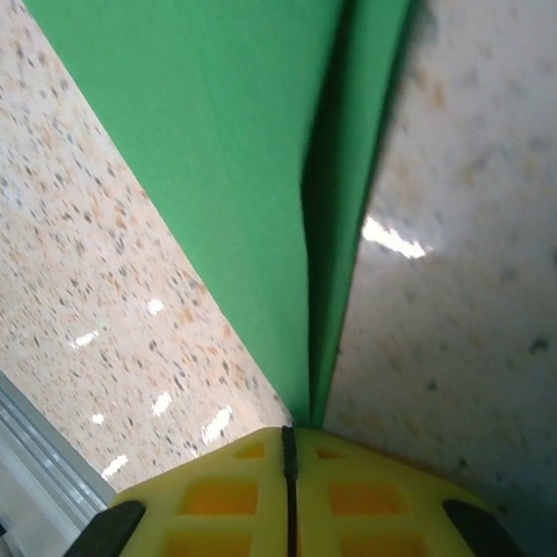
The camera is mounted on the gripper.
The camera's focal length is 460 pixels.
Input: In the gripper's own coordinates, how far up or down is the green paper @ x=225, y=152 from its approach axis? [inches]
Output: Up: 2.3 inches
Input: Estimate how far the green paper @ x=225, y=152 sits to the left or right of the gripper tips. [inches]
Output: Left: 0.5 inches
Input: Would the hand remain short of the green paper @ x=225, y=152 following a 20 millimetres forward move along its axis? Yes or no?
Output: No
